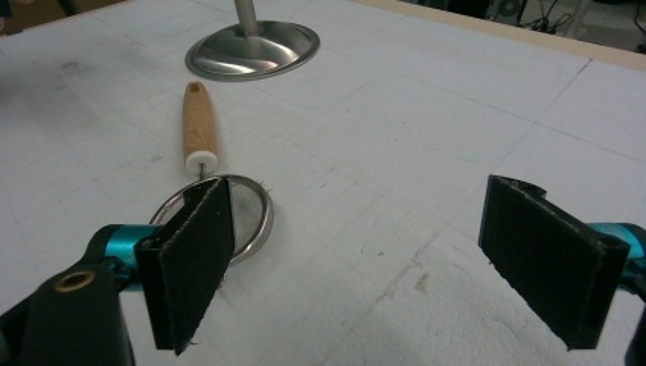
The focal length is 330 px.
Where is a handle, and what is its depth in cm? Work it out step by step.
Position in the image: (200, 159)
Edge pixels: (184, 131), (214, 129)
Apparent span = sqrt((214 - 184)**2 + (131 - 129)**2) = 30 px
Real span ~ 2.1 cm
Depth = focal length * real span / apparent span = 330 * 2.1 / 30 = 23.1 cm
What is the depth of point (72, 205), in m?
0.216
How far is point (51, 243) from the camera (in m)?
0.195
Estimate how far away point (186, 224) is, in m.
0.072
